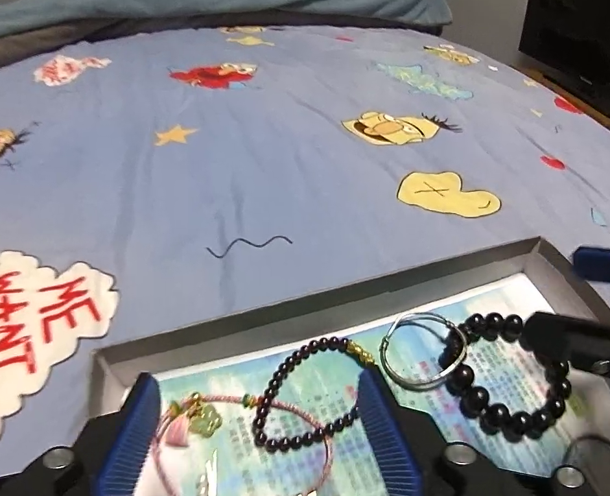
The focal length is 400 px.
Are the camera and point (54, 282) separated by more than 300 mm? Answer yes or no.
no
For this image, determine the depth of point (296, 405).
~184 mm
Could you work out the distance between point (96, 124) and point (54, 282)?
~255 mm
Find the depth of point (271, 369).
~197 mm
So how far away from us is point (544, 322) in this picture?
~132 mm
